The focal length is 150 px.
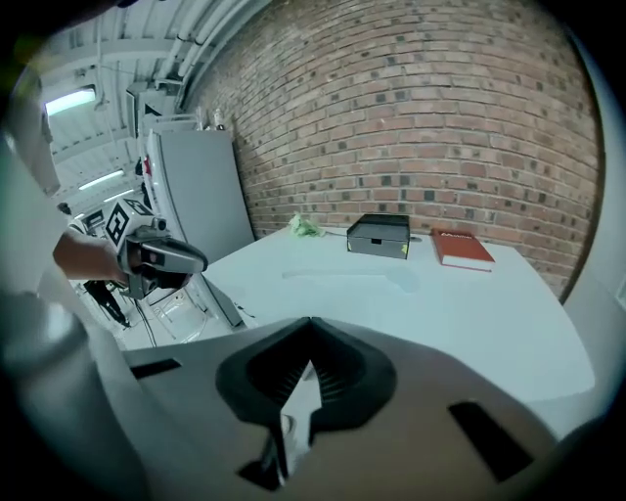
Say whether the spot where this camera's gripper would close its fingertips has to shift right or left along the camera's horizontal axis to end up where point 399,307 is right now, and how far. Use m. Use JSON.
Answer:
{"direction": "right", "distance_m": 0.186}

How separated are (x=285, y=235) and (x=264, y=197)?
42.0cm

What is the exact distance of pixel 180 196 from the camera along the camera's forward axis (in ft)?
2.205

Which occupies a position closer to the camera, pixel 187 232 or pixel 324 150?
pixel 324 150

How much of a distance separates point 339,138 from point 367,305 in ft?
2.253

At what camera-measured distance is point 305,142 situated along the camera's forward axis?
676 mm

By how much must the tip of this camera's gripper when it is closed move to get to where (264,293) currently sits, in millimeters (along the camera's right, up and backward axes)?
(-124, -72, -272)

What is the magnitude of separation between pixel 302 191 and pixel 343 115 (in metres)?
0.443

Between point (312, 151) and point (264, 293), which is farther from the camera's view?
point (312, 151)

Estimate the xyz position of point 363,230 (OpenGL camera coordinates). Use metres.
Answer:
(0.182, 0.060, -0.520)

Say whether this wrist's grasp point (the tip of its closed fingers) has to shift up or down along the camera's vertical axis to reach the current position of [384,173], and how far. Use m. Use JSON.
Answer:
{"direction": "up", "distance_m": 0.363}

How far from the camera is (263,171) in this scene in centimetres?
91.7

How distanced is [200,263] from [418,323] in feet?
1.255

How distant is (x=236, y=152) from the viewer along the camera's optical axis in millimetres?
990

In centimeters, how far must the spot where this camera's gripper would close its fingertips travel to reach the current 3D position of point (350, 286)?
27.3

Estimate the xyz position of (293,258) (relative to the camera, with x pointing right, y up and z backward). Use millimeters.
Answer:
(-70, -44, -532)

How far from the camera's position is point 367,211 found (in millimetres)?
668

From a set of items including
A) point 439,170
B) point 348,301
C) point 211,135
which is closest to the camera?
point 348,301

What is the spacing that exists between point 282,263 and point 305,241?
0.195 m

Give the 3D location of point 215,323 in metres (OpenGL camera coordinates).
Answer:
(-0.904, -0.710, -1.132)

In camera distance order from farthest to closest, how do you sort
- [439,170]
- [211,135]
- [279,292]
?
[211,135]
[439,170]
[279,292]

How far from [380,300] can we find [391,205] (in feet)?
1.528

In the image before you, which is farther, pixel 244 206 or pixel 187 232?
pixel 244 206

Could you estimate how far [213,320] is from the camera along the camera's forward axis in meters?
1.166

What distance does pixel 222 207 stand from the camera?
0.918 meters

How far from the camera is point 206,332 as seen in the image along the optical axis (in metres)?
1.038

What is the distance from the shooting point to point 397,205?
57.9 cm
